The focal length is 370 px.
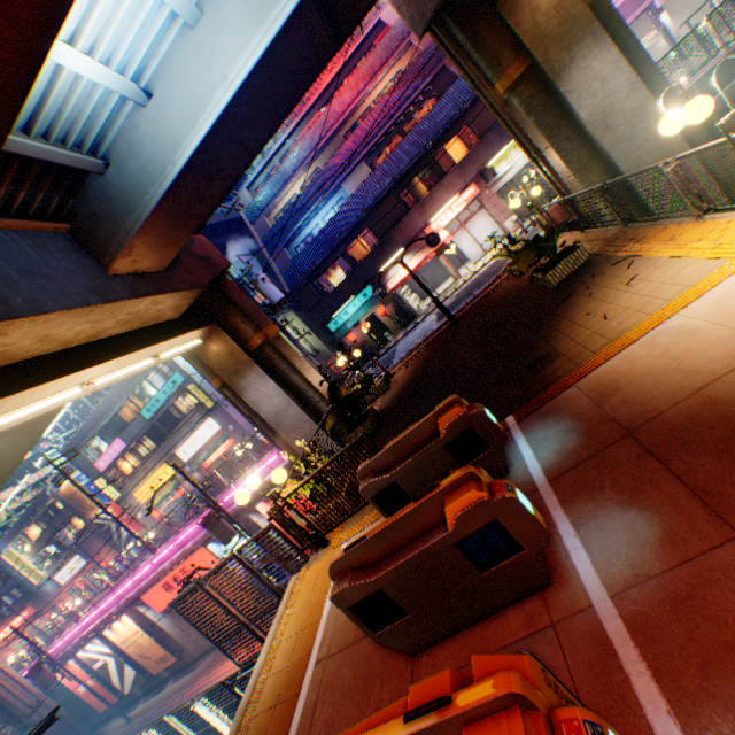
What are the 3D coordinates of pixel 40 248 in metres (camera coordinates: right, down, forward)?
(-6.83, -2.49, 7.69)

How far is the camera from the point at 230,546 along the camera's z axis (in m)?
19.5

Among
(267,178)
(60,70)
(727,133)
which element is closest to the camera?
(727,133)

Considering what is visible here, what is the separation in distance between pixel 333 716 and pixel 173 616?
25.2 m

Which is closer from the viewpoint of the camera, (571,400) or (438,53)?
(571,400)

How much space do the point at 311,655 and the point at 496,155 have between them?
24.9m

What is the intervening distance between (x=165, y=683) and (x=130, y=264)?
29598 mm

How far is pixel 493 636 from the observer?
10.7 ft

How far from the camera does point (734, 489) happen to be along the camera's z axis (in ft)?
9.06

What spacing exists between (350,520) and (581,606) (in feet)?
16.5

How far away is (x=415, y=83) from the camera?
2288 centimetres

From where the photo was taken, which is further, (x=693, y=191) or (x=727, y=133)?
(x=693, y=191)

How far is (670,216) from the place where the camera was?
729cm

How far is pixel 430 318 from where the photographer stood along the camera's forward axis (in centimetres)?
2272

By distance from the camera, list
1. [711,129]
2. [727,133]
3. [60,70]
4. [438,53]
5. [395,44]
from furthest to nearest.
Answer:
[395,44]
[438,53]
[711,129]
[60,70]
[727,133]

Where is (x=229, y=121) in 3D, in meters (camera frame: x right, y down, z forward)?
(-2.91, -5.19, 7.74)

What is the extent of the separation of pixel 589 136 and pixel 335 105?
70.8 feet

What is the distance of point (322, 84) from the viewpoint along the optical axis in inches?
1092

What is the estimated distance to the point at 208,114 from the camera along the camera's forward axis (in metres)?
7.42

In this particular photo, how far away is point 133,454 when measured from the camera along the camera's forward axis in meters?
34.2

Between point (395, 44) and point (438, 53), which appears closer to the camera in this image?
point (438, 53)

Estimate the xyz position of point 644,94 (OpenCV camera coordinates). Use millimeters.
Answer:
(7364, -7242, 9758)

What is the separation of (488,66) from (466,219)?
14052 millimetres
